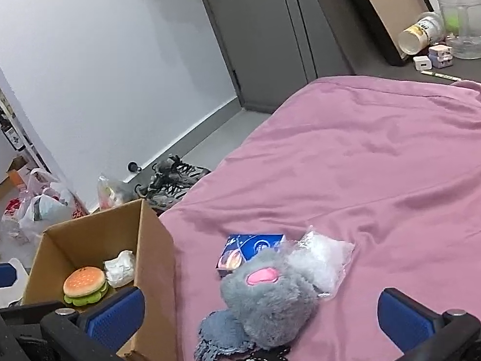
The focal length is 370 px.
Tell me which way the box at (88, 240) should move sideways to be centred in the frame.
Right.

Based on the photo, is the grey fluffy toy at (269, 297) too wide to grip with fingers that open to 0.1 m? (yes/no)
No.

in terms of distance from the camera, is the blue tissue pack at (240, 249) farther or closer than the grey fluffy toy at (269, 297)?
Farther.

